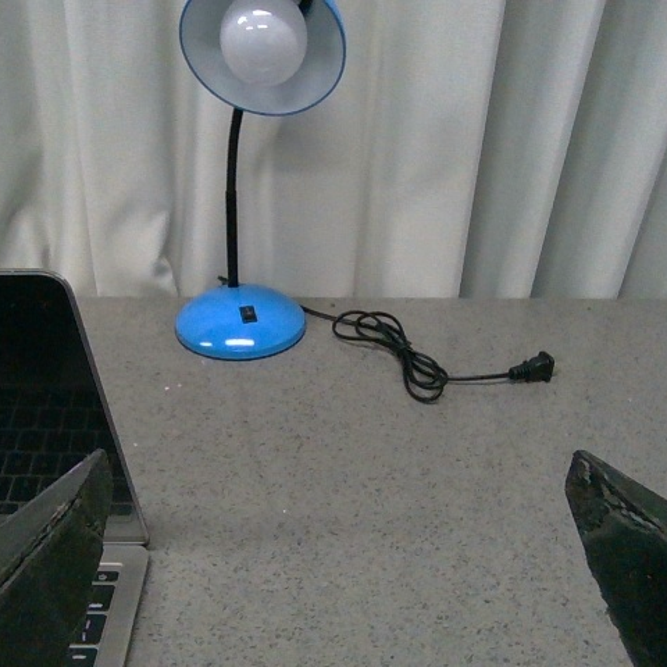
Input: How far forward until the jaws are level with the blue desk lamp?
A: 32.6 centimeters
B: 12.1 centimeters
C: 53.5 centimeters
D: 19.9 centimeters
Output: A
Input: How far sideways must you move the gripper to be aligned with the blue desk lamp?
Output: Left by 1.8 centimeters
Input: From what the wrist cam shows, up or down to be dead-on the blue desk lamp?
A: down
B: up
Output: B
